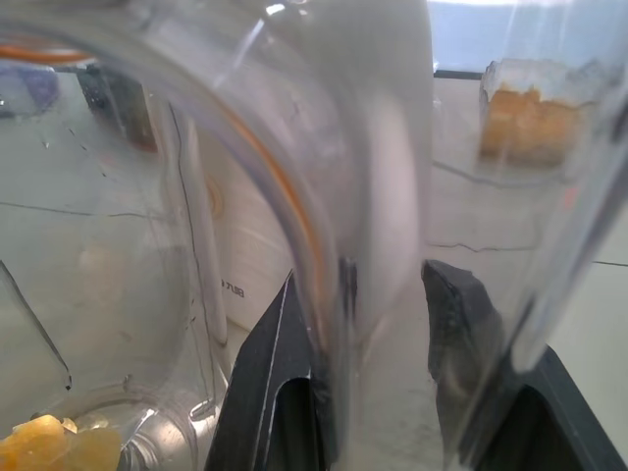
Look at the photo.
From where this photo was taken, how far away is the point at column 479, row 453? Approximately 0.07 meters.
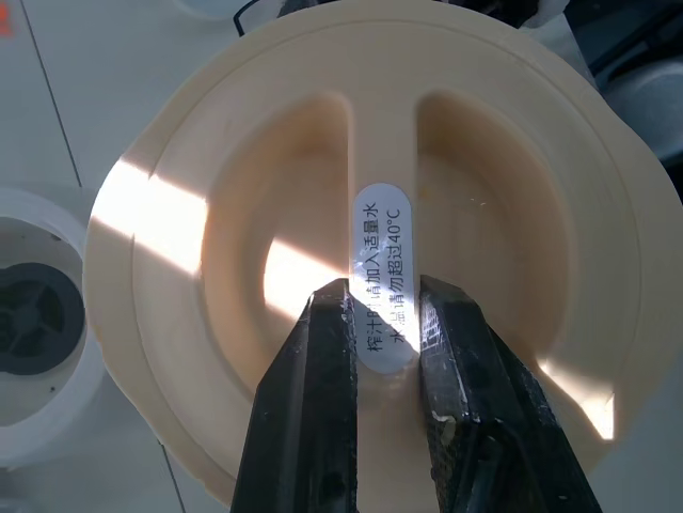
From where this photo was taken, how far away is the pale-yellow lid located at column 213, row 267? Approximately 0.11 meters.
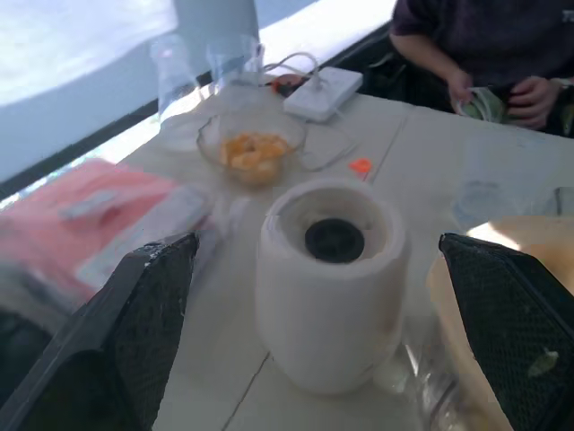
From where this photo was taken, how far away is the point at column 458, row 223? Approximately 0.45 meters.
